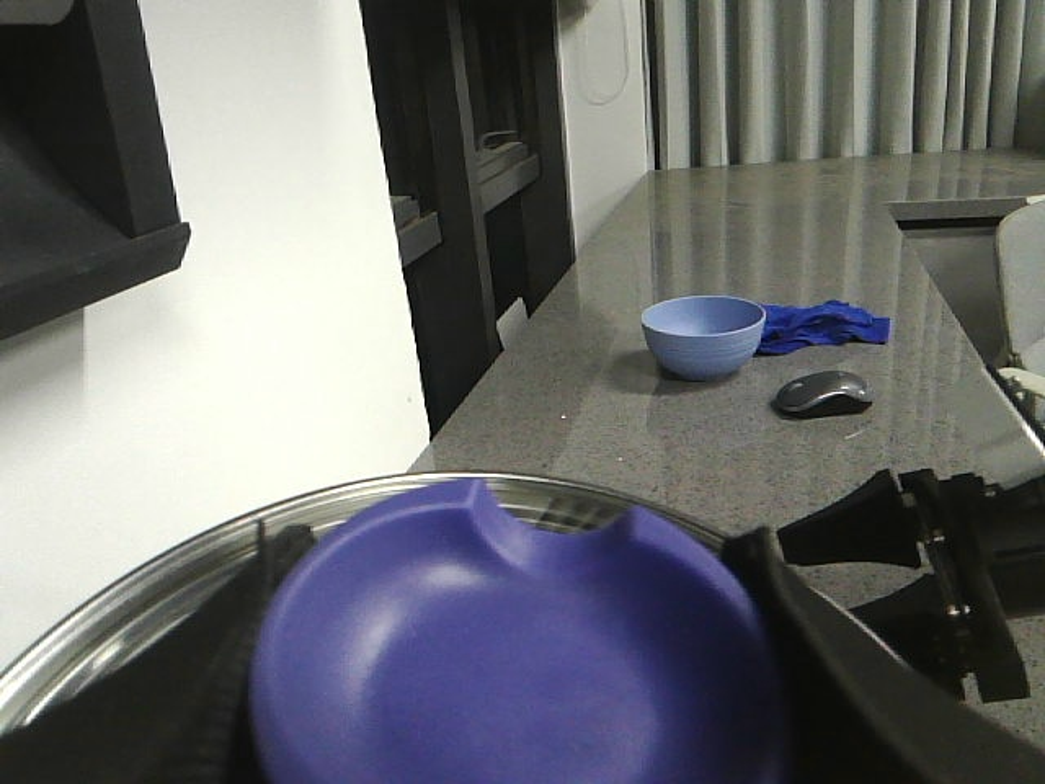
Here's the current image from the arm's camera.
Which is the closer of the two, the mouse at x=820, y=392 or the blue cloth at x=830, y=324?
Looks like the mouse.

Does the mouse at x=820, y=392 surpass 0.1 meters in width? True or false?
False.

